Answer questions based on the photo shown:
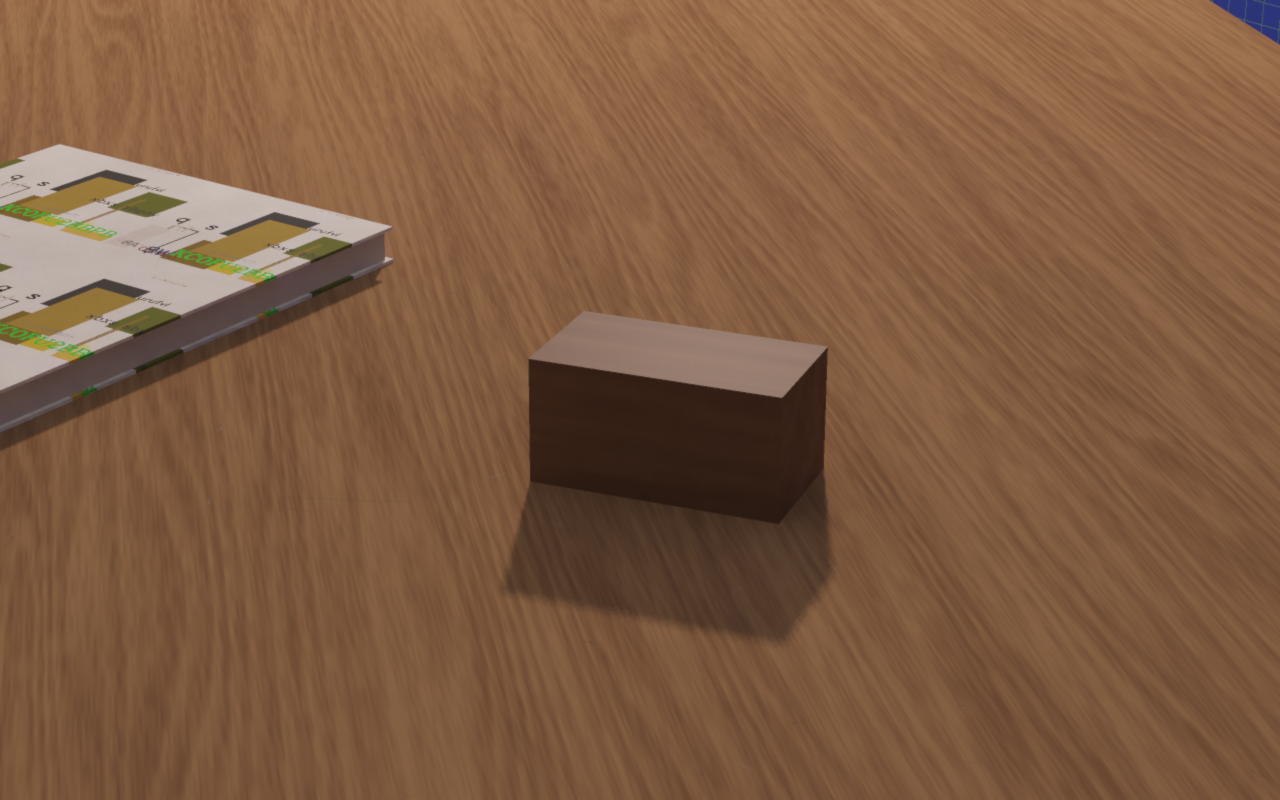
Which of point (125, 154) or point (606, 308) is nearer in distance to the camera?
point (606, 308)

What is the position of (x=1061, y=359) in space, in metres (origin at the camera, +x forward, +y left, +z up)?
(0.729, -0.116, 0.011)

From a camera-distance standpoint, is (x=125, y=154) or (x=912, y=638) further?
(x=125, y=154)

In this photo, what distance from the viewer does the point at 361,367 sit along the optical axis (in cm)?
72.2

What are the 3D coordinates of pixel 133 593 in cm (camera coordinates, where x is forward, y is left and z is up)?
(59.7, 11.4, -4.4)

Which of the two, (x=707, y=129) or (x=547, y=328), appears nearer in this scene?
(x=547, y=328)

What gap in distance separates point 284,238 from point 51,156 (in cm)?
11.6

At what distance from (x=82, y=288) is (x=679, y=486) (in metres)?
0.204

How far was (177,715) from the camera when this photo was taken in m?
0.547

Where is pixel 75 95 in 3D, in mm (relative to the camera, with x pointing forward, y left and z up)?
(961, 205, 110)

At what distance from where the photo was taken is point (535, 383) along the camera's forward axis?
0.643 metres

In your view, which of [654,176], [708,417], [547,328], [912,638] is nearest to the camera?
[912,638]

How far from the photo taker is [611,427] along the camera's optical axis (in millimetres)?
639

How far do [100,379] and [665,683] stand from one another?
0.724 feet

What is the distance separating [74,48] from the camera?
3.344ft

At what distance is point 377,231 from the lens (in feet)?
2.594

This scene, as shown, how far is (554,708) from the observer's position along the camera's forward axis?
1.804 feet

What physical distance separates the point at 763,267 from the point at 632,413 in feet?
0.560

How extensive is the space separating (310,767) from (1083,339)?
0.987 feet

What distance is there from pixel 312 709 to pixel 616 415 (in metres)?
0.124

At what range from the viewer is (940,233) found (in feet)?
2.707

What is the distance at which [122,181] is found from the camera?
0.833m

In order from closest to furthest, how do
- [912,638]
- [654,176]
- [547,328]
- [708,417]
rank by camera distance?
1. [912,638]
2. [708,417]
3. [547,328]
4. [654,176]
